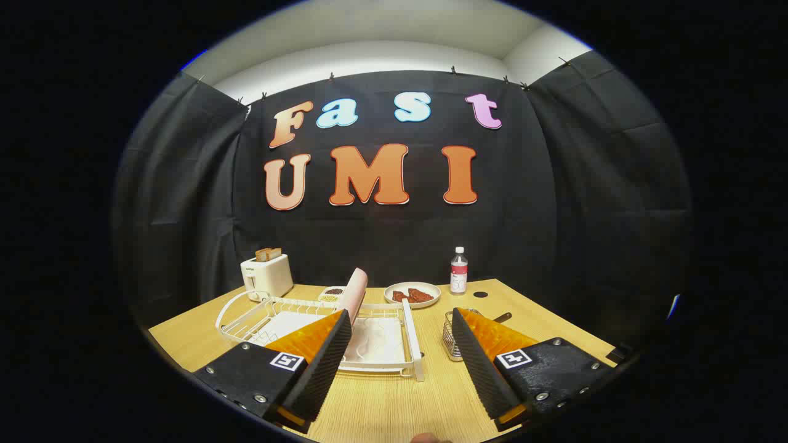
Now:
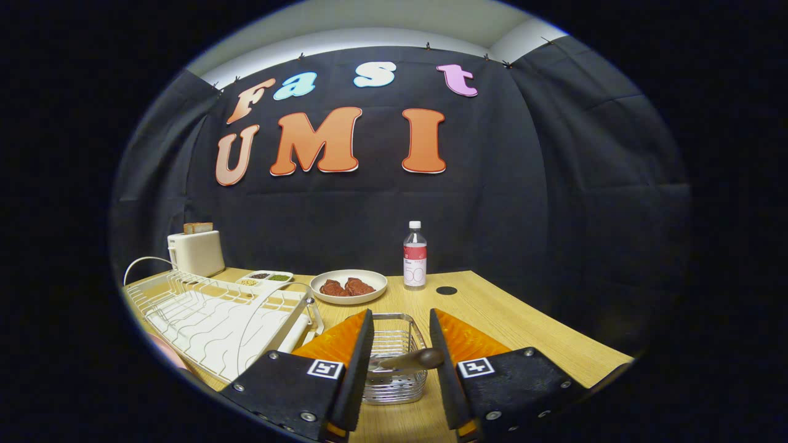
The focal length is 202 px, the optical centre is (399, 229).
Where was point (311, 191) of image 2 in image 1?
[368, 218]
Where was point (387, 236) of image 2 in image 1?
[431, 254]
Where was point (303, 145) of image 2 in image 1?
[359, 179]
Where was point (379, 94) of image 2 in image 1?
[419, 129]
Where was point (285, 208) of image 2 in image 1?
[346, 233]
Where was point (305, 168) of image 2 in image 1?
[363, 200]
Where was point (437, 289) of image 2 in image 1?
[474, 294]
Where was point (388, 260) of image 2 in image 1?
[434, 273]
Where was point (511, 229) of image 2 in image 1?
[527, 245]
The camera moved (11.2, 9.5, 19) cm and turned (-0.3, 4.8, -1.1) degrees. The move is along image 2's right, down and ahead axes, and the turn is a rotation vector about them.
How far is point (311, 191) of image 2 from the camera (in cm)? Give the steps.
Same point in image 1: (368, 218)
Lens distortion: too large to triangulate
Estimated depth ≈ 64.7 cm
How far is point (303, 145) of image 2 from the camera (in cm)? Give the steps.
Same point in image 1: (359, 179)
Lens distortion: too large to triangulate
Estimated depth ≈ 62.1 cm
